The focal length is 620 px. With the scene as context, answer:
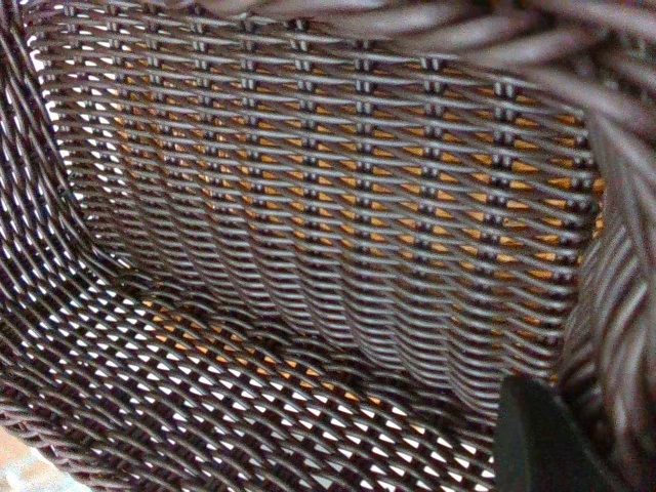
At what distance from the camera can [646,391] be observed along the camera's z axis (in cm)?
10.9

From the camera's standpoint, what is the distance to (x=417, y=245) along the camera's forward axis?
0.691 feet

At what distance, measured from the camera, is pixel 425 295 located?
216 mm

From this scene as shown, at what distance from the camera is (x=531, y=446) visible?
9.6cm

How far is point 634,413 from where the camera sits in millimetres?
110

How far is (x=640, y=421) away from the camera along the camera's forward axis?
109 millimetres
